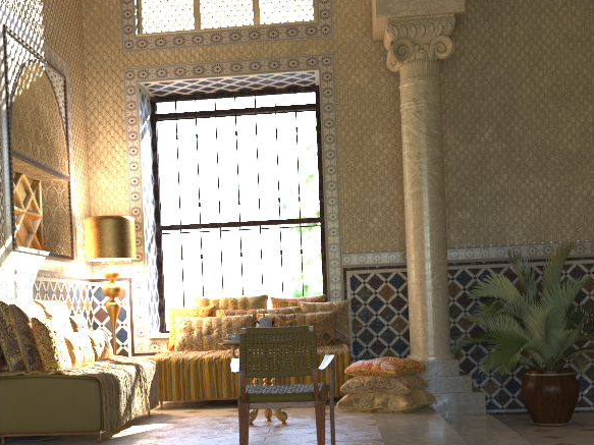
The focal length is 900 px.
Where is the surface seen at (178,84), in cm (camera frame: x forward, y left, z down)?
(1448, 187, -217)

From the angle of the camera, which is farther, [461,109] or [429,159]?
[461,109]

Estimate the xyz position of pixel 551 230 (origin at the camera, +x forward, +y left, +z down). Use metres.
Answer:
(13.77, -3.77, 0.14)

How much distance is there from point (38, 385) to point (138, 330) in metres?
4.65

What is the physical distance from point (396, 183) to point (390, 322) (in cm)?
210

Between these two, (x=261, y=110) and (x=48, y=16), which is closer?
(x=48, y=16)

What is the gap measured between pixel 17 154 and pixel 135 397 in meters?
3.28

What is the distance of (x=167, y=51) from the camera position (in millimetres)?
14290

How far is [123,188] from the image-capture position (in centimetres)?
1412

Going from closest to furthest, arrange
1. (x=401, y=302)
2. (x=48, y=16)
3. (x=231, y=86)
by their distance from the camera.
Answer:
(x=48, y=16)
(x=401, y=302)
(x=231, y=86)

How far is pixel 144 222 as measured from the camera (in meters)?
14.1

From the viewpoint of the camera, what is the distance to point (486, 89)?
14009 millimetres

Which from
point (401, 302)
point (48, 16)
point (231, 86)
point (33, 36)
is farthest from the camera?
point (231, 86)

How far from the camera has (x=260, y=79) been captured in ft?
47.7

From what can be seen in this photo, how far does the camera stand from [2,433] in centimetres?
924

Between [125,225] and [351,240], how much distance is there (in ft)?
11.2

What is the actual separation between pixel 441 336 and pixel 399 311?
1.09m

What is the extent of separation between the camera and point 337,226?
13.9 m

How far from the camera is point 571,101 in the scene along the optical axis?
13.9 meters

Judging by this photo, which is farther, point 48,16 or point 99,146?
point 99,146

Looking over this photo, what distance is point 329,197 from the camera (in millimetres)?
13963

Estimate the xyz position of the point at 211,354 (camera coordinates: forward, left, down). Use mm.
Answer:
(12687, 1215, 1880)

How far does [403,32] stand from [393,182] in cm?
221
